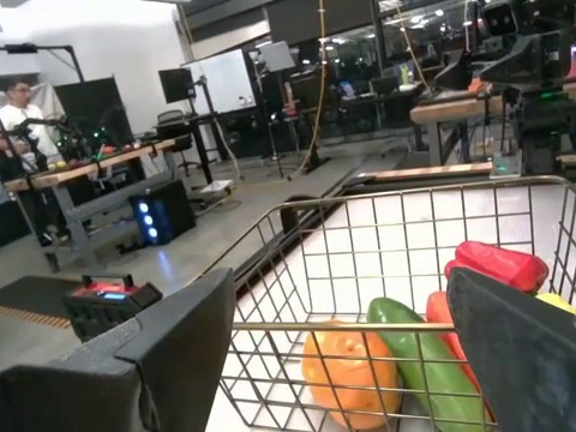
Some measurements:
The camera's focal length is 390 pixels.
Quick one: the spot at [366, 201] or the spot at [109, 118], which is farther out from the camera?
the spot at [109, 118]

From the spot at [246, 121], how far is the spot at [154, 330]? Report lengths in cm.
525.7cm

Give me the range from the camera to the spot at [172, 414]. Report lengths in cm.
6.9cm

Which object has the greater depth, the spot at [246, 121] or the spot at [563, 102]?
the spot at [246, 121]

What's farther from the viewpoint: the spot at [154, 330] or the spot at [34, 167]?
the spot at [34, 167]

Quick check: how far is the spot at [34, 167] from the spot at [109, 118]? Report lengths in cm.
98.0cm

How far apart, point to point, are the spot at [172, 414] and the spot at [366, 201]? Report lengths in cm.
74.3cm

